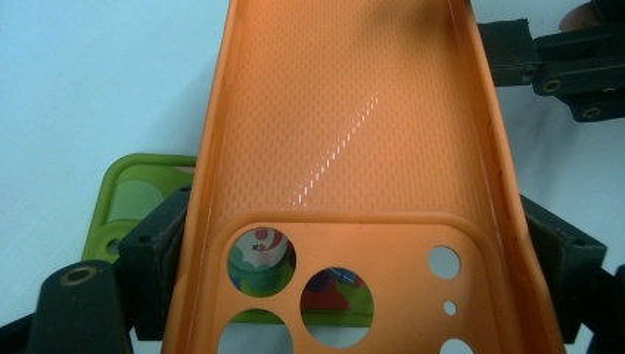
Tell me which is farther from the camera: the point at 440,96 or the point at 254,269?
the point at 254,269

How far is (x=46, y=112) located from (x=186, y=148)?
82 millimetres

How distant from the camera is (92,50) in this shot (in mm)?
190

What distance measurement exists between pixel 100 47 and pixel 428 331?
0.225m

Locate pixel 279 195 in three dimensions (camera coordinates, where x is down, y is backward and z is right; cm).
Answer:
(0.4, -7.3, -0.8)

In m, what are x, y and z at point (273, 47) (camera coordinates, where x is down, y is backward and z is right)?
(-0.036, -0.090, -0.011)

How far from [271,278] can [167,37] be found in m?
0.158

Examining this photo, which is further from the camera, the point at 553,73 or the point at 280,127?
the point at 553,73

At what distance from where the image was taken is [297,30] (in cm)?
9.3

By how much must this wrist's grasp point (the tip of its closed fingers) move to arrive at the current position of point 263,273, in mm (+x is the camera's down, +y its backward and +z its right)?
(36, -30, -32)

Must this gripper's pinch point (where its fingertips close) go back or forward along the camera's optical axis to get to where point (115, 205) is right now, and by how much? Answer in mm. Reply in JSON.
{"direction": "forward", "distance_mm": 36}

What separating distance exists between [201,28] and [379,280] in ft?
0.638

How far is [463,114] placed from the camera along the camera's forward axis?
0.080 m

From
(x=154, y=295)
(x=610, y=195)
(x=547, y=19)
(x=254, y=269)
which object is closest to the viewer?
(x=154, y=295)

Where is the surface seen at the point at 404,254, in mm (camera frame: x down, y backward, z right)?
(16, -68, 19)

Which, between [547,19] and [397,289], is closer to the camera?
[397,289]

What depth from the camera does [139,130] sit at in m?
0.175

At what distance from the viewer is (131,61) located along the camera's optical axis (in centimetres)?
18.9

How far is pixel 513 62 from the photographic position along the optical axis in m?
0.111

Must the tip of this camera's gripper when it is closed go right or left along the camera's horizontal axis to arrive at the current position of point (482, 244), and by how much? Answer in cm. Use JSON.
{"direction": "right", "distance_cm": 2.7}

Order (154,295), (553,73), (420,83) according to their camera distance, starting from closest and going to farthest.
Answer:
(154,295), (420,83), (553,73)

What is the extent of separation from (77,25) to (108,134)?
0.081 metres

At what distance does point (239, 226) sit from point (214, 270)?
0.011 meters

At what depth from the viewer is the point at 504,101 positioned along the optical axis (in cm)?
19.4

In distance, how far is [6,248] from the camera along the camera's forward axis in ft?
0.499

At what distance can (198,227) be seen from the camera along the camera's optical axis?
69mm

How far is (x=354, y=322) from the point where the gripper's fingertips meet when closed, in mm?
61
